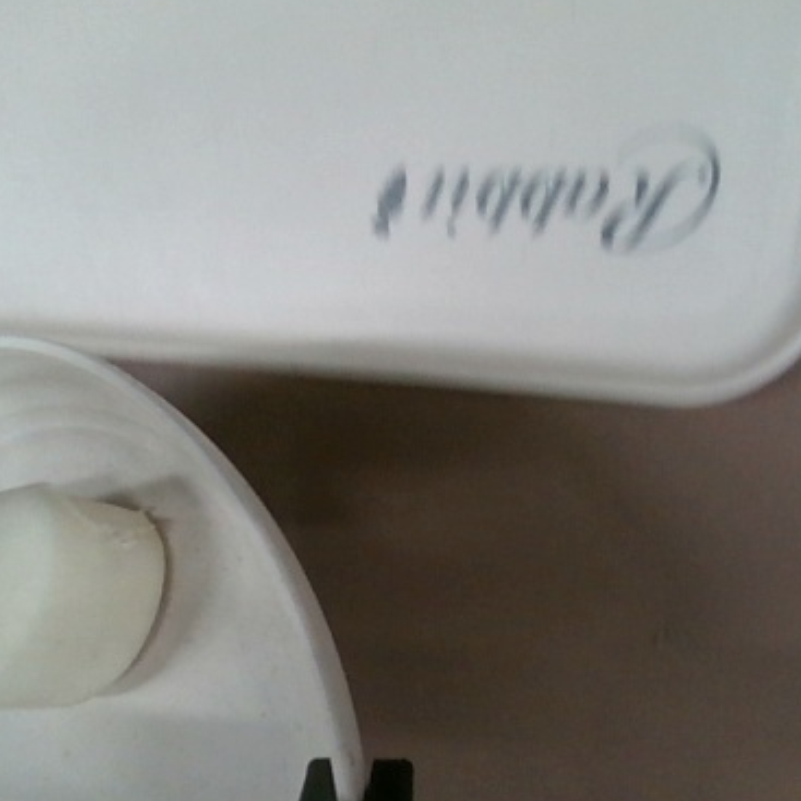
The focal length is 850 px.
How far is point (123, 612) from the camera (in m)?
0.19
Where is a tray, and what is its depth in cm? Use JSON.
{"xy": [343, 171], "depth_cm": 22.1}
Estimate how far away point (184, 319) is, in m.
0.24
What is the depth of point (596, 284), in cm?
20.8
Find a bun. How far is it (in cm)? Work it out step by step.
Location: (25, 592)
Edges: (18, 487), (18, 708)
Span in the image = 708 − 487 = 221 px
Physical span ≈ 5.0 cm
Depth = focal length × physical span ÷ span in the image = 850 × 5.0 ÷ 221 = 19.2 cm
